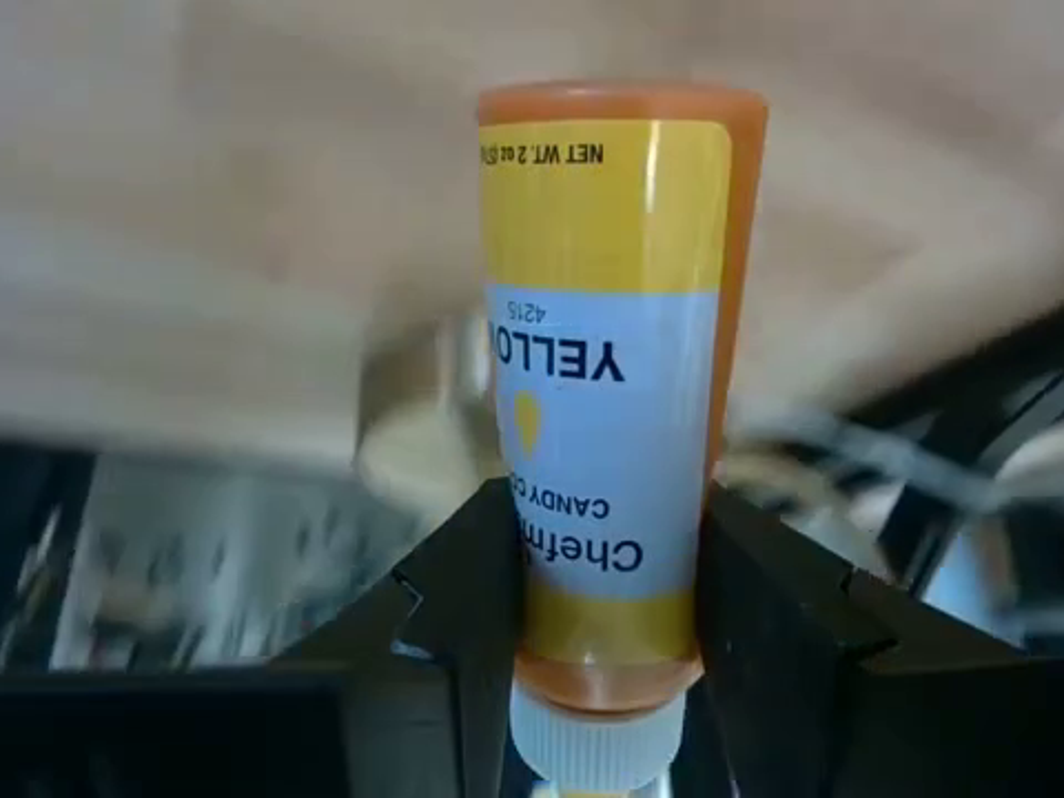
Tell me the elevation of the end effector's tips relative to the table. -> ~4.3 inches
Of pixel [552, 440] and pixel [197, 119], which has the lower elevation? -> pixel [197, 119]
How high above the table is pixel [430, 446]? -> ~1.3 inches
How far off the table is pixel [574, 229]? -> ~3.7 inches
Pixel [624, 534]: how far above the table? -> ~4.6 inches
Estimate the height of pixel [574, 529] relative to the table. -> ~4.6 inches
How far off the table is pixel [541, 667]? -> ~5.1 inches
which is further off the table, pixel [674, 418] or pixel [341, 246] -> pixel [674, 418]
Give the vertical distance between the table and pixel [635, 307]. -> ~3.9 inches
